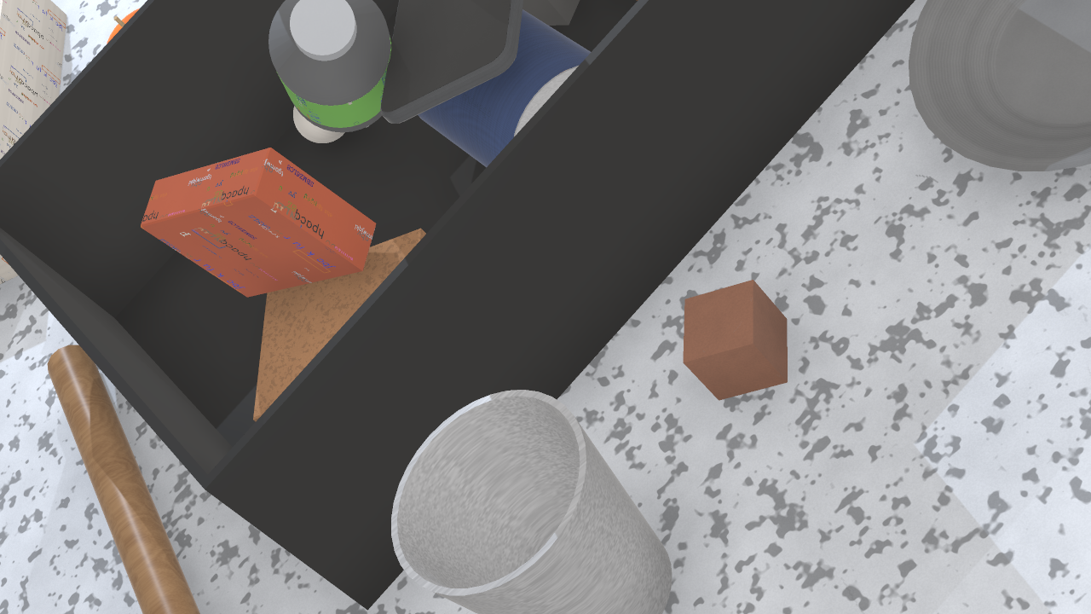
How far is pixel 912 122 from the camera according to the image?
0.988 metres

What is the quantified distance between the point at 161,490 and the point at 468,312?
249mm

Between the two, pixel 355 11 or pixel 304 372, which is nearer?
pixel 304 372

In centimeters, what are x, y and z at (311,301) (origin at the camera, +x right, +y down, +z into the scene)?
(-11.6, -0.3, 109.1)

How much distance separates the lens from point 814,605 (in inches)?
34.64

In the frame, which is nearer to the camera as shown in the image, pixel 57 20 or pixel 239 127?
pixel 239 127

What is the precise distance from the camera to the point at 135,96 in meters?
1.165

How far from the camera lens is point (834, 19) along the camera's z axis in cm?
100.4

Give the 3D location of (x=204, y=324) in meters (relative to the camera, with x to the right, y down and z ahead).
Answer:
(-0.182, 0.009, 1.174)

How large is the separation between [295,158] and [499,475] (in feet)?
1.123

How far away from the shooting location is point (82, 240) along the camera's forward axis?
1.185 m

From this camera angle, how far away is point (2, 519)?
1.181m

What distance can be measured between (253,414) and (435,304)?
7.94 inches

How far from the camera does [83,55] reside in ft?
4.545

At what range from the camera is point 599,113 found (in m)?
0.952

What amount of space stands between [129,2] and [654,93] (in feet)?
1.753

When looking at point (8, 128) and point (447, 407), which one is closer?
point (447, 407)
